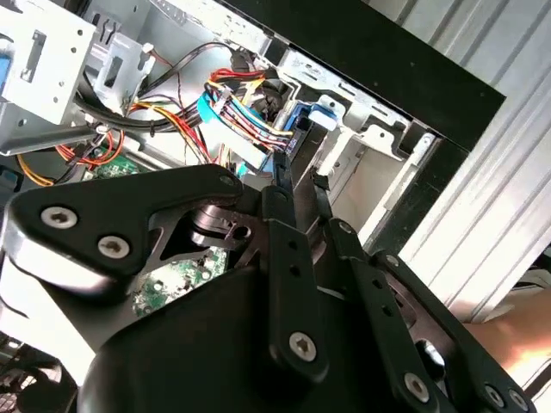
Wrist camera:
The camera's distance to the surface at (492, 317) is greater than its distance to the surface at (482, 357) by 34.6 cm.
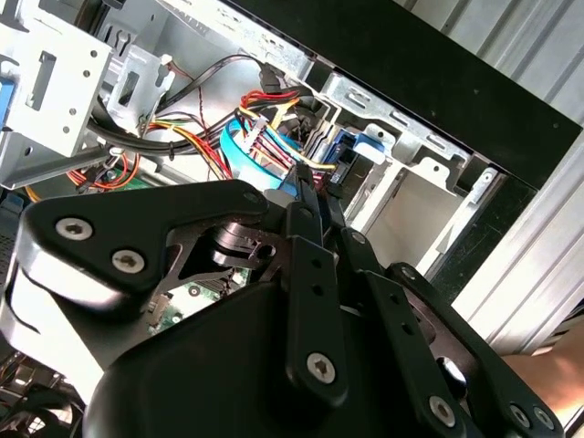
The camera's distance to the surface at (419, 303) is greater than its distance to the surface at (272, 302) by 3.1 cm.
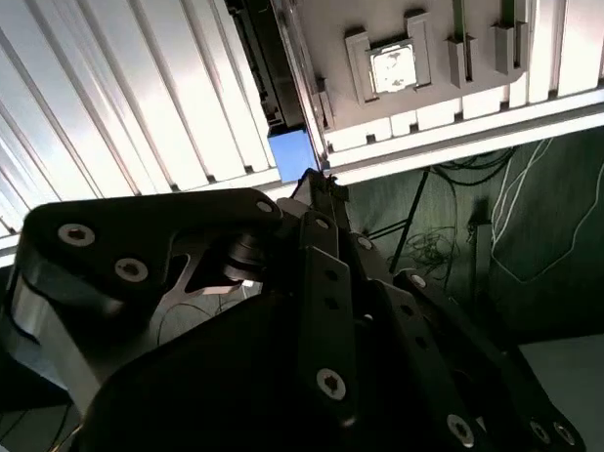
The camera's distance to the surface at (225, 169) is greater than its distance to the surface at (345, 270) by 27.6 cm.
